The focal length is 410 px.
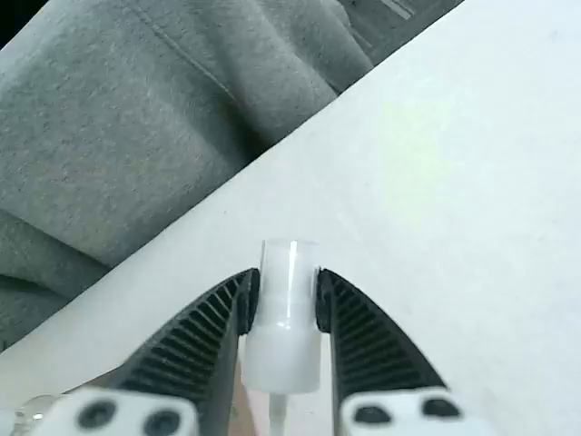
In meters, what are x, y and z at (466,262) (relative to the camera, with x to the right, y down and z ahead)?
(0.125, 0.033, 0.305)

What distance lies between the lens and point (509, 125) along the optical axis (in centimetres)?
32.5

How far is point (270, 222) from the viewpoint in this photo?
1.289 ft

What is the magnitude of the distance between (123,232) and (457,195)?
33.5 centimetres

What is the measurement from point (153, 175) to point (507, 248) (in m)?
0.326

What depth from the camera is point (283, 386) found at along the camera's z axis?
5.15 inches

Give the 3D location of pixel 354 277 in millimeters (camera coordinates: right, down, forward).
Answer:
(47, 49, 335)

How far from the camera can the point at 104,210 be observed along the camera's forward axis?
1.360 feet

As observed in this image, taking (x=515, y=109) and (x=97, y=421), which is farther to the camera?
(x=515, y=109)

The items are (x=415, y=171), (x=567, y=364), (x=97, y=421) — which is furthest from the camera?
(x=415, y=171)

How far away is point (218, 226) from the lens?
42.0 centimetres

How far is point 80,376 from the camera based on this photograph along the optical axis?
0.415m

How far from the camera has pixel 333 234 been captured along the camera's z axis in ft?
1.180

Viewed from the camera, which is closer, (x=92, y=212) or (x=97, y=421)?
(x=97, y=421)

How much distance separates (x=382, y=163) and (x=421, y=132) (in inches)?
1.69

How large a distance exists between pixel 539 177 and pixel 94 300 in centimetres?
44.6

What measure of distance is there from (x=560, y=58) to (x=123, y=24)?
346 mm

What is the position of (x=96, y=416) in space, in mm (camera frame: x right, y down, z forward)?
(-35, 34, 71)

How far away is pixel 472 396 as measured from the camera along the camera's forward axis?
0.875 ft

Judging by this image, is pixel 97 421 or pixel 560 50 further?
pixel 560 50

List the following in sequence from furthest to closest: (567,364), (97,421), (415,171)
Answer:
(415,171) > (567,364) > (97,421)

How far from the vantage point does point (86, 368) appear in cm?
41.6
